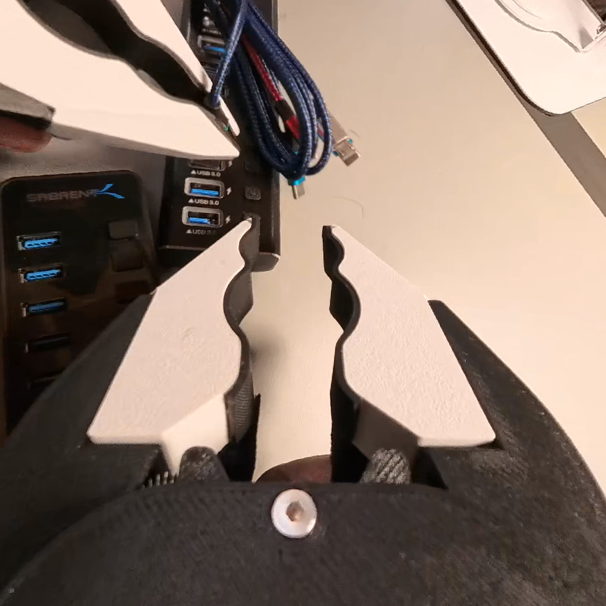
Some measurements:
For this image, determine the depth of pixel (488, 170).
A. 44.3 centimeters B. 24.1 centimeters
B. 24.1 centimeters
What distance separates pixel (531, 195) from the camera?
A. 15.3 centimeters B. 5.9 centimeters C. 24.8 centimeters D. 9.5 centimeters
C. 24.8 centimeters
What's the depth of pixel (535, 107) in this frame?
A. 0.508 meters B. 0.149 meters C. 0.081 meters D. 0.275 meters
D. 0.275 meters
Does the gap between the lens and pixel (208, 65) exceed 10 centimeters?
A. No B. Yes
B. Yes
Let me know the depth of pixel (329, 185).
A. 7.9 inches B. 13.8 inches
A. 7.9 inches
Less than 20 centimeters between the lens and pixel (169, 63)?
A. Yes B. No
A. Yes
